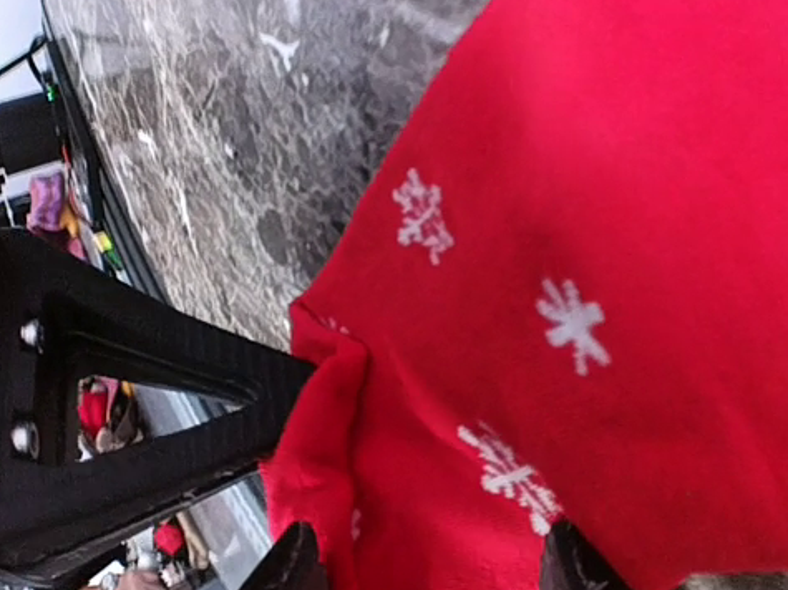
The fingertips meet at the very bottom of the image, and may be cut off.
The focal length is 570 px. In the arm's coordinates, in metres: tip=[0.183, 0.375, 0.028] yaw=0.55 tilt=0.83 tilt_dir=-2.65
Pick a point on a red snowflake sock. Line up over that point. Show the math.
Red snowflake sock: pixel (651, 264)
Spot straight below the gripper: (449, 566)
Offset right in the picture ≈ 0.026 m
Offset up in the picture ≈ 0.065 m
Picture right, in the arm's axes = (cos(yaw), sin(yaw)) = (cos(0.55), sin(0.55)) = (0.853, 0.523)
Picture up, in the arm's axes = (-sin(yaw), cos(yaw)) = (-0.523, 0.853)
Move = offset right × picture right + offset up × picture up = 0.026 × (0.853, 0.523) + 0.065 × (-0.523, 0.853) = (-0.012, 0.069) m
Goal = tip + move = (0.183, 0.375) + (-0.012, 0.069) = (0.171, 0.444) m
Distance to move = √((-0.012)² + 0.069²) = 0.070 m
Lined up already (within 0.02 m)? 0.070 ≥ 0.02, so no
